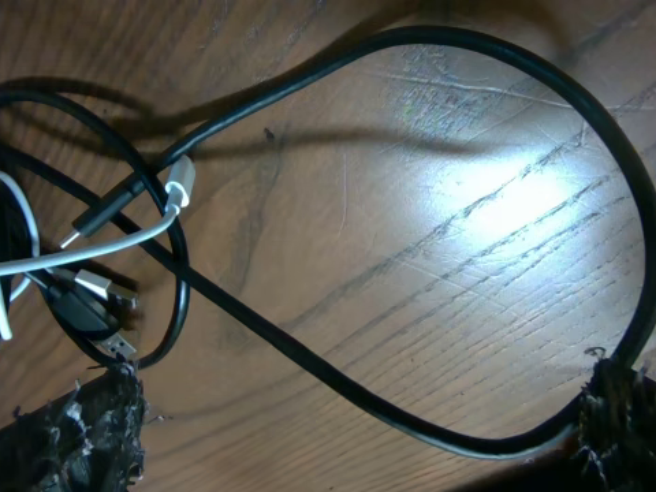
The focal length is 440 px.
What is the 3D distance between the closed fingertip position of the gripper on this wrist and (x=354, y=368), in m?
0.114

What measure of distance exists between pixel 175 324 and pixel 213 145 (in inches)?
3.64

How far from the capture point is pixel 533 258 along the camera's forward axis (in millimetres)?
155

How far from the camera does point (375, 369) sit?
204mm

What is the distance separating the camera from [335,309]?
0.188 metres

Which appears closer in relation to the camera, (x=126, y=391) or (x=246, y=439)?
(x=126, y=391)

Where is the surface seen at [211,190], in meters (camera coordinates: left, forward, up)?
(0.043, 0.167, 0.021)

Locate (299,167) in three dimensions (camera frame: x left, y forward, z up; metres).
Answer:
(0.009, 0.154, 0.027)

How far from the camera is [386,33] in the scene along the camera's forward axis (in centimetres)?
12.5

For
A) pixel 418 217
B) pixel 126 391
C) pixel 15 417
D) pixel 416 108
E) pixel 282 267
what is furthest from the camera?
pixel 15 417

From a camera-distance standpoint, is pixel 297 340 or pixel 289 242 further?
pixel 297 340

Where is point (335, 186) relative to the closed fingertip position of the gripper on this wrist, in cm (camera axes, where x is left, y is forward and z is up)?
(0.3, 6.1, 5.5)

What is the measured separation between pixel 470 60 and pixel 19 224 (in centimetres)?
18.6

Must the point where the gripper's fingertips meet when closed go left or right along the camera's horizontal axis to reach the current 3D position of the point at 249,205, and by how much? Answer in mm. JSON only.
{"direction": "left", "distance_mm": 35}

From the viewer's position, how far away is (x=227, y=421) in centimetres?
25.1

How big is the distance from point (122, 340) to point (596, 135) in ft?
0.692

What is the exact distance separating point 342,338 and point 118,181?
0.111 m

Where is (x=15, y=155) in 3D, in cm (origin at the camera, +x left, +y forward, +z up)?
(11.8, 17.4, 3.4)

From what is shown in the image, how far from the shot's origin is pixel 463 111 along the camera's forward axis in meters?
0.132

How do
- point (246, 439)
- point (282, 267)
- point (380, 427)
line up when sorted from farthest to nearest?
point (246, 439), point (380, 427), point (282, 267)

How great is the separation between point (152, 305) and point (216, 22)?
0.129 m

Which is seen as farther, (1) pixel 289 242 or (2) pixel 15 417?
(2) pixel 15 417

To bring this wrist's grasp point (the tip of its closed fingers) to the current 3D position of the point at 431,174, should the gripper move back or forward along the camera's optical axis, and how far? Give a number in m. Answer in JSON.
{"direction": "forward", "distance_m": 0.051}

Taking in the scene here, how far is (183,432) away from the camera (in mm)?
266

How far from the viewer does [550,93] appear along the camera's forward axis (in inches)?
4.88

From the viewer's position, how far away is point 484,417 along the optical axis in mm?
207

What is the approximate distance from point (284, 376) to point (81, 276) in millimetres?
101
